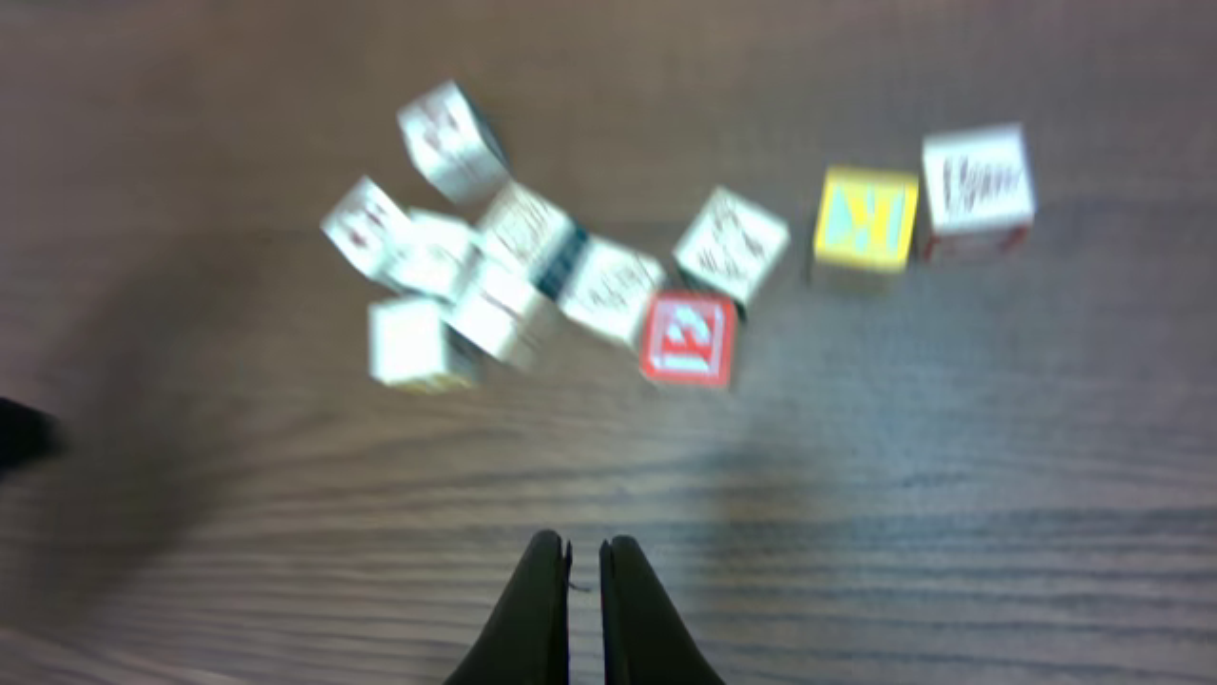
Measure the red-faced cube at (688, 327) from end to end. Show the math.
Real size: about 3.2 cm
Edges: (683, 385), (692, 294)
Size in pixels = sqrt((692 - 683)^2 + (385 - 294)^2) = 91 px
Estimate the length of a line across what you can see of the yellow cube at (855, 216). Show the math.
Real size: about 3.0 cm
Edges: (819, 211), (913, 226)
Size in pixels = sqrt((913 - 819)^2 + (226 - 211)^2) = 95 px
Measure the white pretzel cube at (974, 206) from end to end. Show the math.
Real size: about 4.3 cm
Edges: (966, 131), (980, 256)
Size in pixels = sqrt((980 - 966)^2 + (256 - 131)^2) = 126 px
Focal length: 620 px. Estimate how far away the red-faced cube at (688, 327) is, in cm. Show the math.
Depth = focal length * real size / size in pixels = 620 * 3.2 / 91 = 21.8 cm
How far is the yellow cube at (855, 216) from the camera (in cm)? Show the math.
Depth = focal length * real size / size in pixels = 620 * 3.0 / 95 = 19.6 cm
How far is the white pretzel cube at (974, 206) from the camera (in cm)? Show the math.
Depth = focal length * real size / size in pixels = 620 * 4.3 / 126 = 21.2 cm
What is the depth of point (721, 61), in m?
0.270
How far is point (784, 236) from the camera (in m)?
0.213
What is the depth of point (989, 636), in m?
0.194
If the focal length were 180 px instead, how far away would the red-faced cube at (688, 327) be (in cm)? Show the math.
Depth = focal length * real size / size in pixels = 180 * 3.2 / 91 = 6.3 cm
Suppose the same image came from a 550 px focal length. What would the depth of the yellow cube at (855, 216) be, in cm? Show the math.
Depth = focal length * real size / size in pixels = 550 * 3.0 / 95 = 17.4 cm
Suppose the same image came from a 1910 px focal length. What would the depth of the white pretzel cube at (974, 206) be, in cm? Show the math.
Depth = focal length * real size / size in pixels = 1910 * 4.3 / 126 = 65.2 cm
